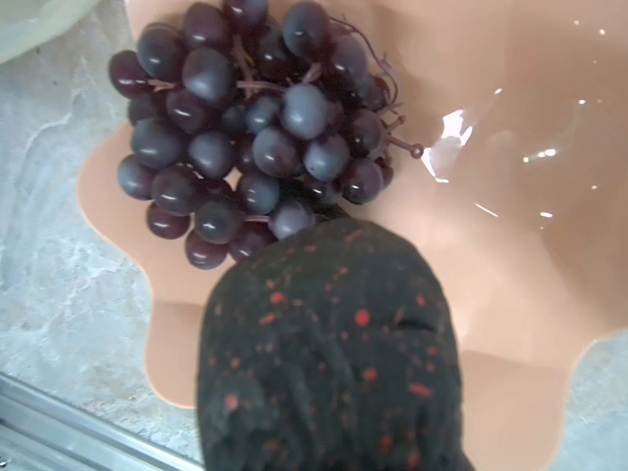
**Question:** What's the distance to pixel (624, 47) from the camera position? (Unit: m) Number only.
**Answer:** 0.118

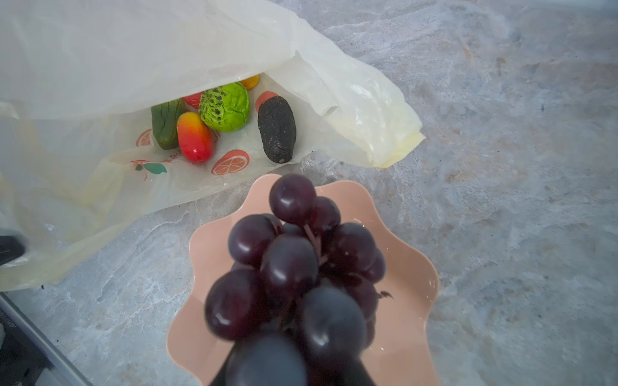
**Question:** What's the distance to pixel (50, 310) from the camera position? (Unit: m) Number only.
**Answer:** 0.310

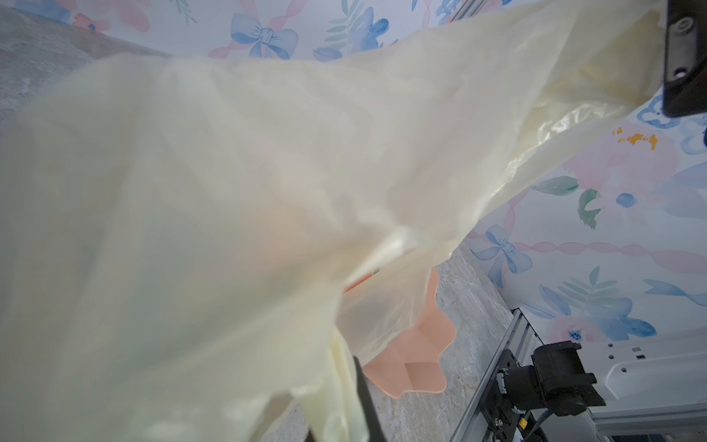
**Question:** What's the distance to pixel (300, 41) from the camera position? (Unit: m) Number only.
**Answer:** 0.555

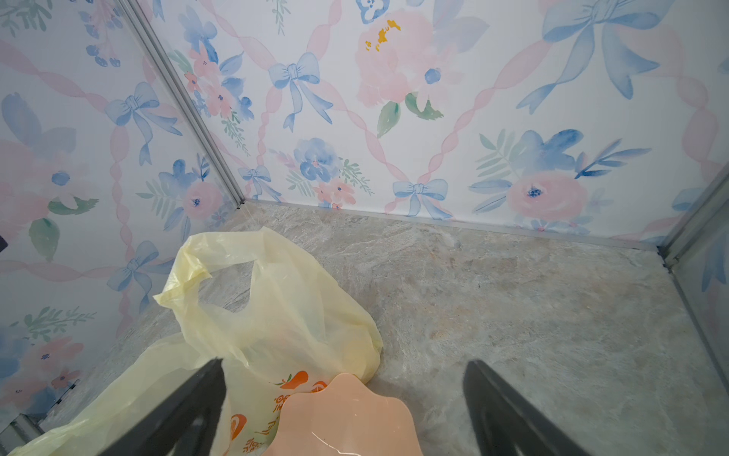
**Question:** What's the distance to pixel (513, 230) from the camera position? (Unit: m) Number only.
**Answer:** 0.622

